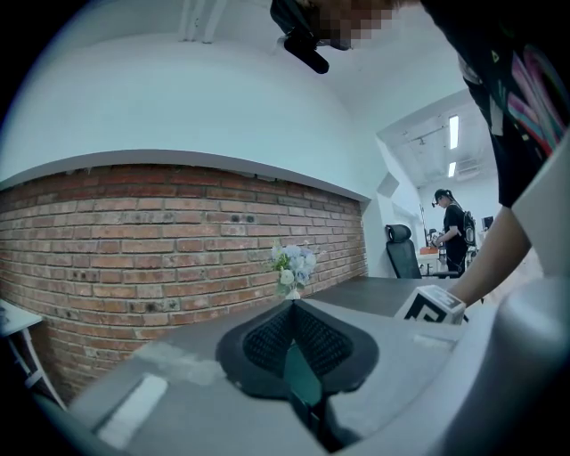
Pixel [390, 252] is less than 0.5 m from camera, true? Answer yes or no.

no

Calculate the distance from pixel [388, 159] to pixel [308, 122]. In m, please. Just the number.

0.944

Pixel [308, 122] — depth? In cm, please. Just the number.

77.2

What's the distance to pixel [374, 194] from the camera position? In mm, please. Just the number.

1102

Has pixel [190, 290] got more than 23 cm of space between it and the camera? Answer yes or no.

yes

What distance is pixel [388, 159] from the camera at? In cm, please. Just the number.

109.0

